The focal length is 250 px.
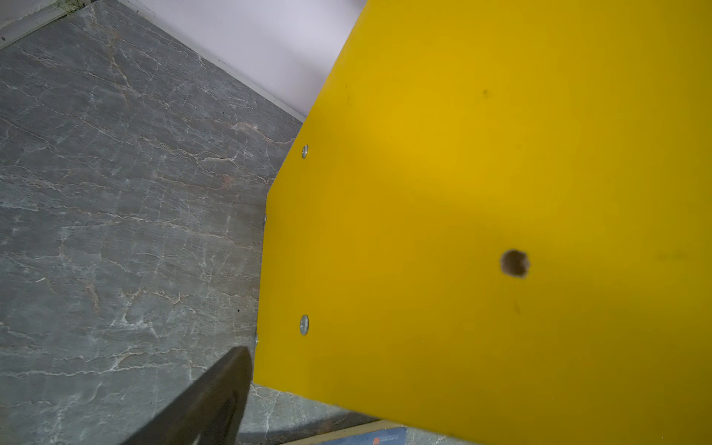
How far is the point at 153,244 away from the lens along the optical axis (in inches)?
9.63

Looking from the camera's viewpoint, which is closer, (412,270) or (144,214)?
(412,270)

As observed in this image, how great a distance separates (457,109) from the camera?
0.080 metres

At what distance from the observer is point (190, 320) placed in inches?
9.36

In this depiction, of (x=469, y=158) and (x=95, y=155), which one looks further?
(x=95, y=155)

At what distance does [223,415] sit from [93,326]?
214 millimetres

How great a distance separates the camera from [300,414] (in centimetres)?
25.7

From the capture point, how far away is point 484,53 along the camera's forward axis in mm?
75

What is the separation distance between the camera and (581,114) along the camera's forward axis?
2.03 inches

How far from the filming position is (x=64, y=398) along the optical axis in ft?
0.598

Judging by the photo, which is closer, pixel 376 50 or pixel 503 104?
pixel 503 104

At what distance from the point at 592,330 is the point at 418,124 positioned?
0.244 ft

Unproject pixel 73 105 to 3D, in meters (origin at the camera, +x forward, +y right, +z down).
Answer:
(0.253, -0.291, -0.107)

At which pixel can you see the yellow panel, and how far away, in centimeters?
(481, 211), 6.7 centimeters

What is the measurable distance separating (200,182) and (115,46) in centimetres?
18.6

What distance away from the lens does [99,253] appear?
0.726 feet

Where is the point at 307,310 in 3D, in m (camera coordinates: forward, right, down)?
(0.157, -0.033, 0.054)

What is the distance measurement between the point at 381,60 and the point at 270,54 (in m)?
0.332
